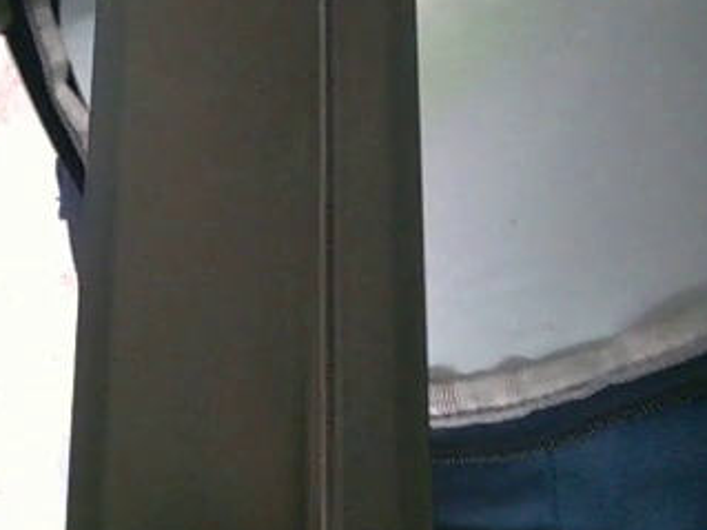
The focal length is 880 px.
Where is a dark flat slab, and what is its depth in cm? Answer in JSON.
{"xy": [238, 149], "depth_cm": 6.7}
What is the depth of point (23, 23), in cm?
25.8
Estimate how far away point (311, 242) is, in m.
0.065
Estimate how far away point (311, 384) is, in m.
0.063
